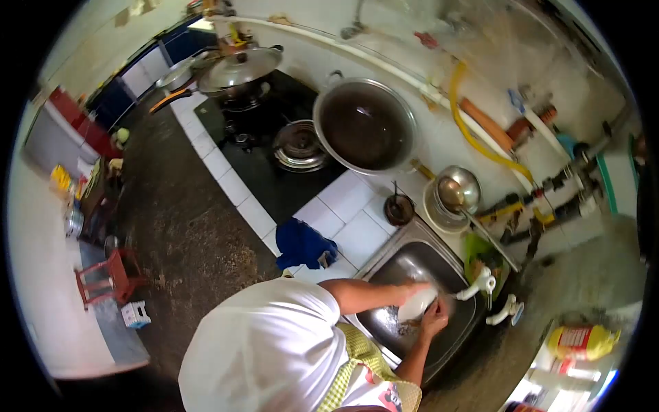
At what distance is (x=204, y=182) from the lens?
5.266 ft

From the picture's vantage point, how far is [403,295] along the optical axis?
19.48 inches

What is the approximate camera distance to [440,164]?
0.639 meters

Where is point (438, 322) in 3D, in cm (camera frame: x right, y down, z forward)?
(27.8, 28.3, 44.4)

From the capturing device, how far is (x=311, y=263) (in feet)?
2.044

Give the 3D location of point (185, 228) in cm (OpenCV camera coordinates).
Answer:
(-115.2, 11.6, 137.2)

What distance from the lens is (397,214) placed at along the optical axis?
638 millimetres

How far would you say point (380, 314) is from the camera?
722 millimetres

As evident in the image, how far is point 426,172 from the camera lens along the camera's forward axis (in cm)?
69.4

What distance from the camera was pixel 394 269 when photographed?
29.36 inches

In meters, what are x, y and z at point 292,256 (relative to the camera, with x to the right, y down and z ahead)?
(-0.122, 0.132, 0.637)

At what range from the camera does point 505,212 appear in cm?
47.9
